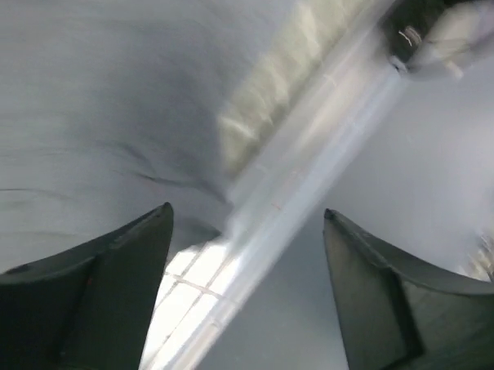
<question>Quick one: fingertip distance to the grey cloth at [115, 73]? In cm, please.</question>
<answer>13.3</answer>
